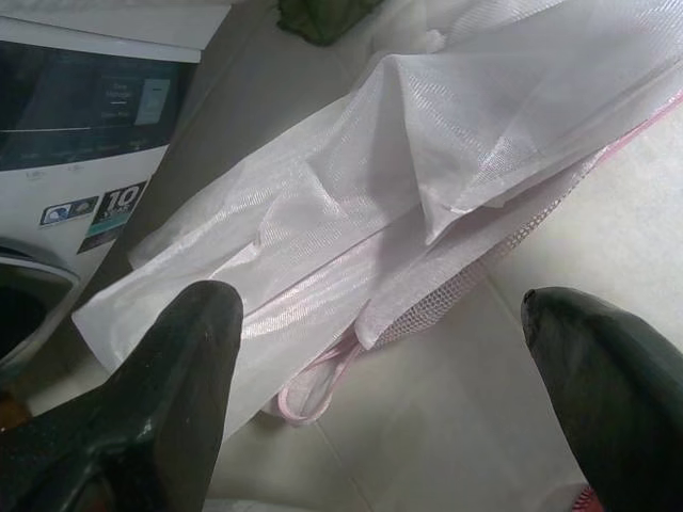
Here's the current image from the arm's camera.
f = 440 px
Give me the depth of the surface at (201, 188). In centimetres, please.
51.8 centimetres
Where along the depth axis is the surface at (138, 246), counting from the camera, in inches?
20.3 inches
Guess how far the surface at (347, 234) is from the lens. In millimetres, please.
325 millimetres
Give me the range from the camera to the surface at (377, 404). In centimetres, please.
45.1 centimetres
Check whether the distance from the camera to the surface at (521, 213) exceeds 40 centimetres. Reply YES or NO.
NO
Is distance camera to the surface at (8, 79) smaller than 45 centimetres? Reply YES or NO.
YES
